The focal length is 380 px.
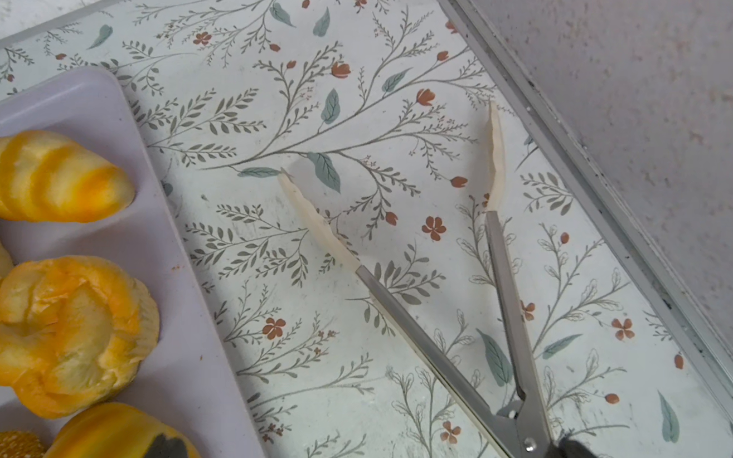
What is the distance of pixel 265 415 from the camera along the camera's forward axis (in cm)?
22.9

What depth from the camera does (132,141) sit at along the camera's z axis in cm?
30.2

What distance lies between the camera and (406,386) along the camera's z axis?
231 mm

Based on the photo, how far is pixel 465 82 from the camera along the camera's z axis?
309 millimetres

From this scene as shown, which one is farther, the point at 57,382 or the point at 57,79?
the point at 57,79

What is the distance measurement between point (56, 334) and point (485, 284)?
0.840 ft

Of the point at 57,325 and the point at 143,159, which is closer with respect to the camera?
the point at 57,325

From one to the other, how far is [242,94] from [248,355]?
0.197m

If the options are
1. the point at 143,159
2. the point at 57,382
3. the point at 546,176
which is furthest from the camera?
the point at 143,159

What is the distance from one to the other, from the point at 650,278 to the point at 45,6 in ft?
1.947

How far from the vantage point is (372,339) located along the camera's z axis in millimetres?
242

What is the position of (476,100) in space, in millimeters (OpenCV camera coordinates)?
(88, -96, 302)

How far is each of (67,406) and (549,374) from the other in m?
0.281

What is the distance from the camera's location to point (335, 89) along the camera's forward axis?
0.314 meters

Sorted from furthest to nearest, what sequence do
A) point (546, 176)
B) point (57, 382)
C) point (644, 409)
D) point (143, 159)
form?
point (143, 159) → point (546, 176) → point (644, 409) → point (57, 382)

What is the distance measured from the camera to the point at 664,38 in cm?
24.1

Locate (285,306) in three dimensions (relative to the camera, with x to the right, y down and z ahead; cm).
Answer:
(-5.5, 5.0, 25.3)

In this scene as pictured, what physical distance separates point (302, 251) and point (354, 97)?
0.421 feet

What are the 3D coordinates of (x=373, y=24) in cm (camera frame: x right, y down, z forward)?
(0.7, -16.7, 33.6)

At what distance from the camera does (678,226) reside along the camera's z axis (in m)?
0.278

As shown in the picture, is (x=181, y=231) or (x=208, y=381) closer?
(x=208, y=381)

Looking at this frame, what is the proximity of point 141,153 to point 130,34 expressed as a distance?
12.3 centimetres

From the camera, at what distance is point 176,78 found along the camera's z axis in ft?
1.071
